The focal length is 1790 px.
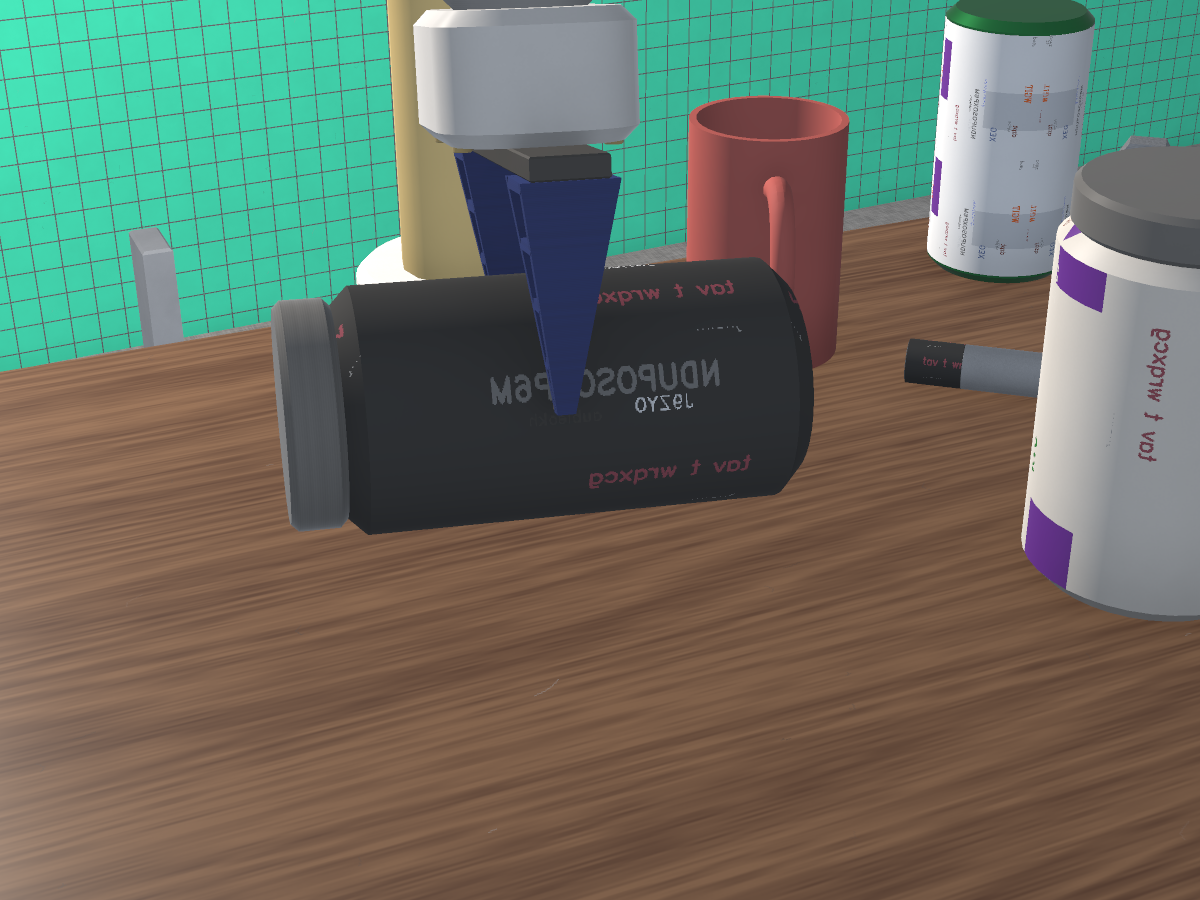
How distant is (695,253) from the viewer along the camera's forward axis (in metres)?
0.742

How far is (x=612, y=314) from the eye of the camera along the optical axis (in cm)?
46.6

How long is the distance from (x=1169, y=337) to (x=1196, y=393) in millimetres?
20

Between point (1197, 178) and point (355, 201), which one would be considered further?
point (355, 201)

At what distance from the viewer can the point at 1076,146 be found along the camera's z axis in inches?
32.24

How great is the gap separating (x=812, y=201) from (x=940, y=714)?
0.258m

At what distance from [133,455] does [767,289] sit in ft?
1.009

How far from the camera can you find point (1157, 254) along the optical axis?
0.523m

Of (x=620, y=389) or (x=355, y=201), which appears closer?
(x=620, y=389)

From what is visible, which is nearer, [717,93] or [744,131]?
[744,131]

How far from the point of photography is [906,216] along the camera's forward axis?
3.451 metres

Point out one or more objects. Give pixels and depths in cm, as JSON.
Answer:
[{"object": "can", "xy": [1007, 135], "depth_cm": 80.2}, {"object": "mug", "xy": [773, 197], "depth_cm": 69.0}]

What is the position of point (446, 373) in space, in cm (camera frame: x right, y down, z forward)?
(-3.9, -1.9, 45.2)

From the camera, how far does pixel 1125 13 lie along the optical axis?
360.9cm

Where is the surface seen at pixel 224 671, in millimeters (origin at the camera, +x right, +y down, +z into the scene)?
(-116, 68, 553)

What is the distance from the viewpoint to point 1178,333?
52.6cm

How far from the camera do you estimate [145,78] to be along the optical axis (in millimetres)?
2743

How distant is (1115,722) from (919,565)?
0.101 metres
